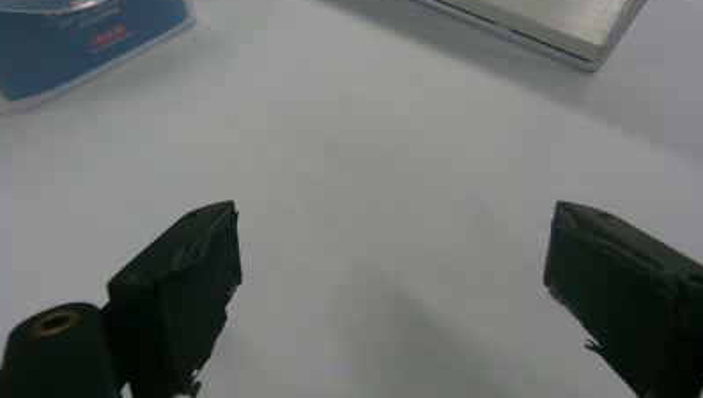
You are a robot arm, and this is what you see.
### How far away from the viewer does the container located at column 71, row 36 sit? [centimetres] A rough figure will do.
Looks like 19cm.

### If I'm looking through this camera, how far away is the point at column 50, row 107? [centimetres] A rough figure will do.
It's 19cm away.

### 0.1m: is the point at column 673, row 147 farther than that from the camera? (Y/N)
Y

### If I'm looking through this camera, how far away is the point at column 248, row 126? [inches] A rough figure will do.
Its depth is about 7in.

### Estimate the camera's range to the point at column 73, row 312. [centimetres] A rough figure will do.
Looks like 6cm.

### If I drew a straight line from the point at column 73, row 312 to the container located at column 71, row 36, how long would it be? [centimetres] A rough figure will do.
approx 18cm

